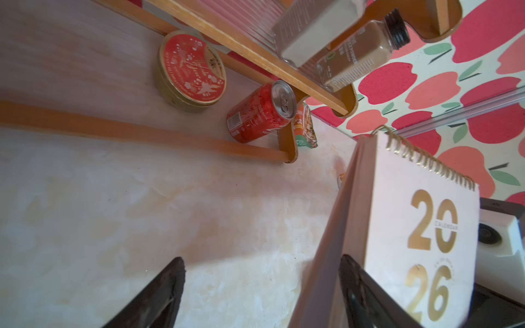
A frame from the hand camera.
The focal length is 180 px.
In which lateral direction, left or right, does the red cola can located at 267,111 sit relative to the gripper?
right
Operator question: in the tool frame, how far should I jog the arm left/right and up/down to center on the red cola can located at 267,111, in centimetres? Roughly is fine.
right 1 / up 3
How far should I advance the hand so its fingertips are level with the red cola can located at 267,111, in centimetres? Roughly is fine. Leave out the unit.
19
